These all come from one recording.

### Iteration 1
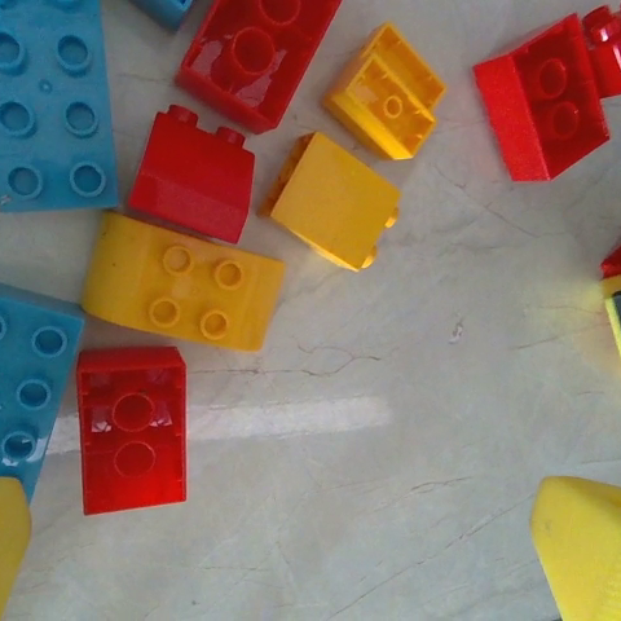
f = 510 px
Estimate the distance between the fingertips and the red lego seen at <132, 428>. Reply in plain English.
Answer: I estimate 7.7 cm.

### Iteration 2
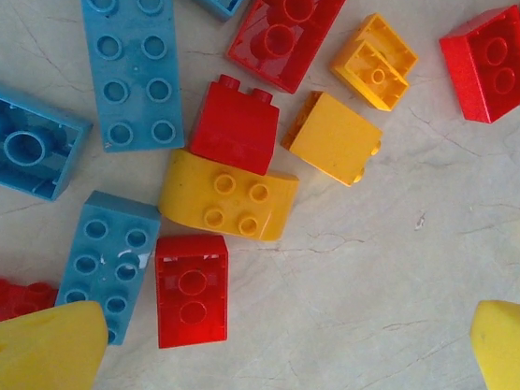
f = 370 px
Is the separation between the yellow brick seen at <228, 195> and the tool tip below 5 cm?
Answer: no
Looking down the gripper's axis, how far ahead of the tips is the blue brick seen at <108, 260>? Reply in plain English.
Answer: 5.8 cm.
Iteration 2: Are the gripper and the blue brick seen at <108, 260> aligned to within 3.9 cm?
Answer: no
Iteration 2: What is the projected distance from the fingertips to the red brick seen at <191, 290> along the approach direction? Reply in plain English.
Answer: The red brick seen at <191, 290>: 6.1 cm.
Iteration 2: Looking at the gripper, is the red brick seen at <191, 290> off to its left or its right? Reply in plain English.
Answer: Left, as far as I can tell.
